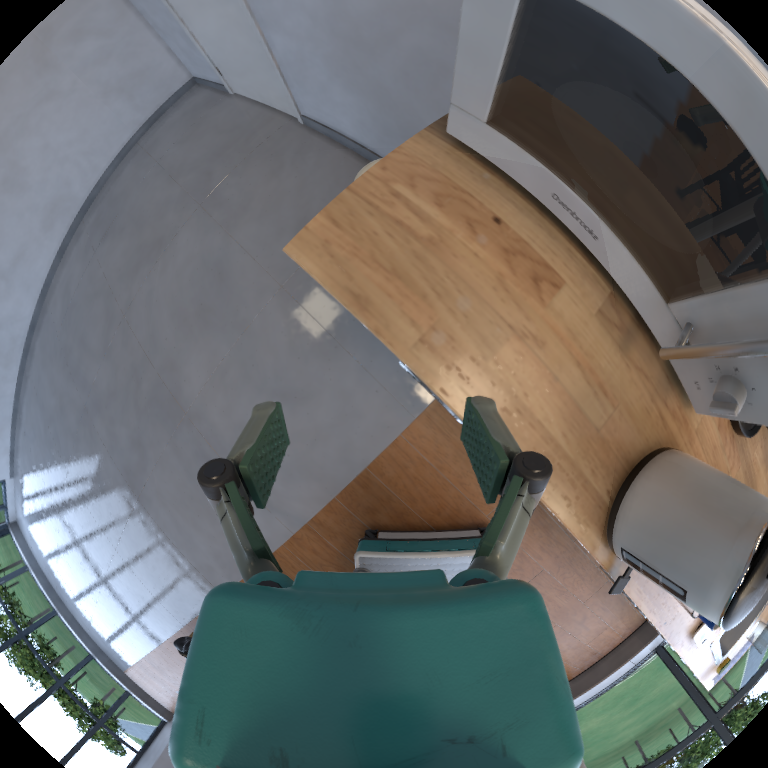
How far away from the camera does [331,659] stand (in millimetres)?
34

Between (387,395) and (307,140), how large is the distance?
137.8 centimetres

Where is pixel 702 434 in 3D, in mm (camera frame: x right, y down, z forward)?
(446, 71, 246)

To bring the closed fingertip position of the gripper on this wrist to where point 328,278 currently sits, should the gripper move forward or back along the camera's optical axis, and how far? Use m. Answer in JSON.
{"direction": "forward", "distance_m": 0.145}

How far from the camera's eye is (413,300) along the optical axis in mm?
274

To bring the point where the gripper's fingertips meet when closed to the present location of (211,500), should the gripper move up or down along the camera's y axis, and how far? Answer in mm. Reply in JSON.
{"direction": "down", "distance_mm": 21}

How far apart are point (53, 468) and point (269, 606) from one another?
3445mm

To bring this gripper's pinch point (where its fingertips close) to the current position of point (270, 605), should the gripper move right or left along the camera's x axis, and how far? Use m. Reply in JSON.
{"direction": "left", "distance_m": 0.016}

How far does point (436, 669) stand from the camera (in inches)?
1.27

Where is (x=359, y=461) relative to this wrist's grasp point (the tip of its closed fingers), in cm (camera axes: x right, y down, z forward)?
(-9.7, 30.1, 108.0)

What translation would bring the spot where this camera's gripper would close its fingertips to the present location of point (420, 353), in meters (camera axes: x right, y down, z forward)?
(0.038, -0.048, 0.141)

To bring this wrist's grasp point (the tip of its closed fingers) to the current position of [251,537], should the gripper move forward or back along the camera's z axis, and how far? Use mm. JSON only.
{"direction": "back", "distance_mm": 65}

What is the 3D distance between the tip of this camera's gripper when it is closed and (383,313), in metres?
0.166

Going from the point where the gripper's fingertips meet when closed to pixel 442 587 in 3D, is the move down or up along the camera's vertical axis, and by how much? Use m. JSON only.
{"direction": "down", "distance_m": 0.021}

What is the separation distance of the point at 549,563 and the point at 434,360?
4.931 ft

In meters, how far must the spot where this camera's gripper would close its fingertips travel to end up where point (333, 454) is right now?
1.141

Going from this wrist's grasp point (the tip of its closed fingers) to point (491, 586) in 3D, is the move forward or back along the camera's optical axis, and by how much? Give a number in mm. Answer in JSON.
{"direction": "back", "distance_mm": 88}

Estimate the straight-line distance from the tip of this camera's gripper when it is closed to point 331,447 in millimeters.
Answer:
1135

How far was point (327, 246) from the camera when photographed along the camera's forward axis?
278 mm

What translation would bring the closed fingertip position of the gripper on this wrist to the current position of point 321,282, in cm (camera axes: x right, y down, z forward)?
(-5.7, -11.9, 14.5)
